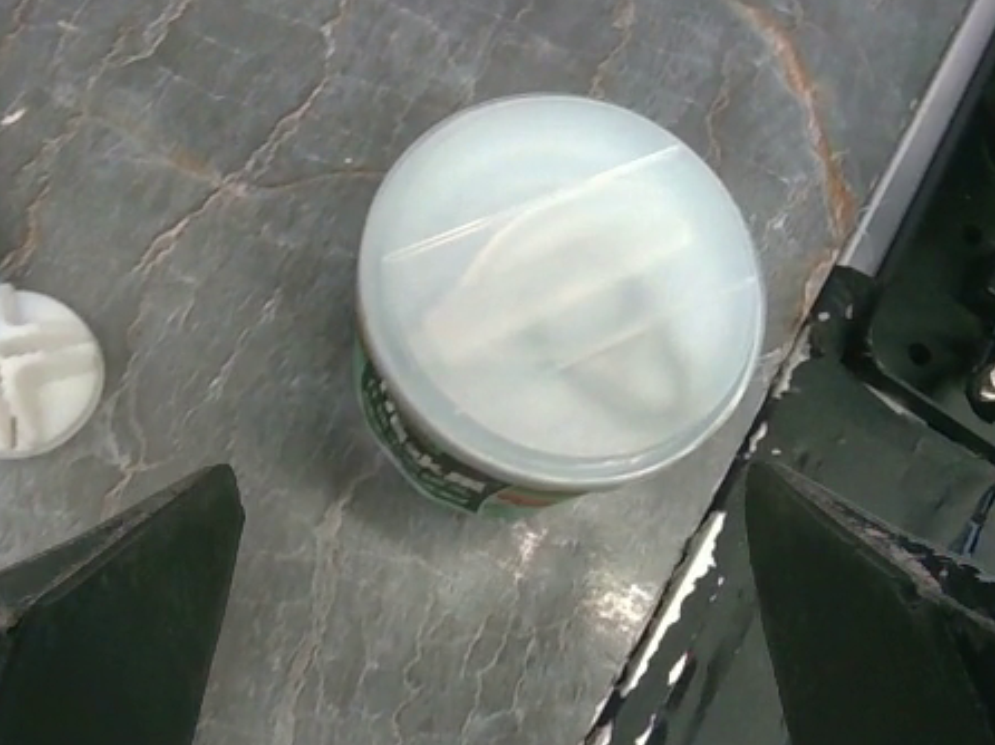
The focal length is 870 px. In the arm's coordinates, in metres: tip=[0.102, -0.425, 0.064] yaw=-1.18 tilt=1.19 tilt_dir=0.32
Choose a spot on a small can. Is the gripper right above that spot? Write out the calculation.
Small can: at (558, 295)
Spot straight below the gripper: (488, 485)
Gap right in the picture ≈ 0.008 m
Gap up in the picture ≈ 0.027 m
Picture right, in the arm's axes = (cos(yaw), sin(yaw)) = (cos(-1.18), sin(-1.18)) = (0.381, -0.925)
Picture up, in the arm's axes = (-sin(yaw), cos(yaw)) = (0.925, 0.381)
Move = gap right * picture right + gap up * picture up = 0.008 * (0.381, -0.925) + 0.027 * (0.925, 0.381) = (0.028, 0.003) m
Goal = tip + move = (0.102, -0.425) + (0.028, 0.003) = (0.130, -0.422) m
Length of the move = sqrt(0.028^2 + 0.003^2) = 0.028 m
Lined up (within 0.02 m)? 0.028 >= 0.02, so no
